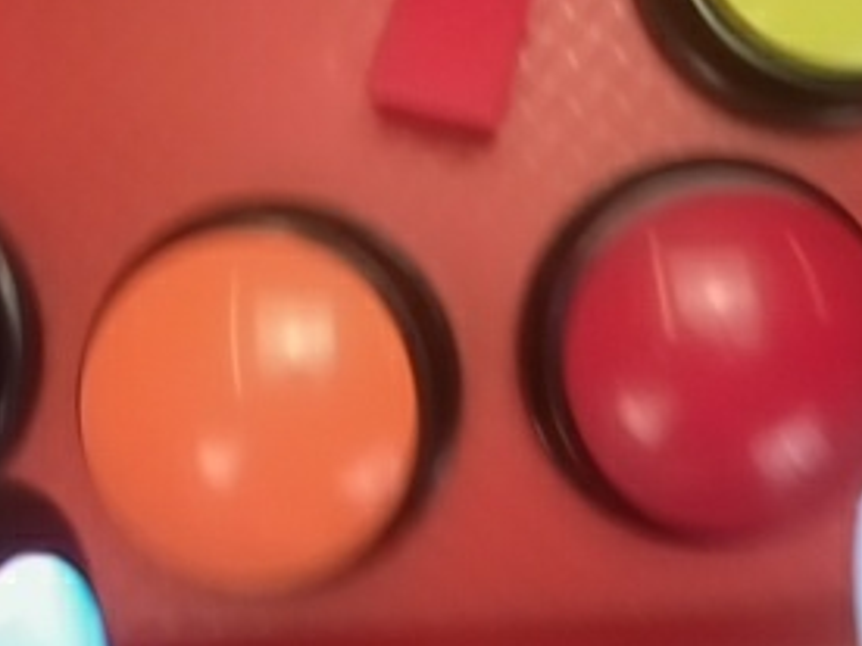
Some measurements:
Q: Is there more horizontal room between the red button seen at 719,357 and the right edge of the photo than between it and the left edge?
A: No
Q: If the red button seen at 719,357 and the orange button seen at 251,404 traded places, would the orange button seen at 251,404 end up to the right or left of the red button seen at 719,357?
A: Right
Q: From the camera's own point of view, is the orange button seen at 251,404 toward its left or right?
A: Left
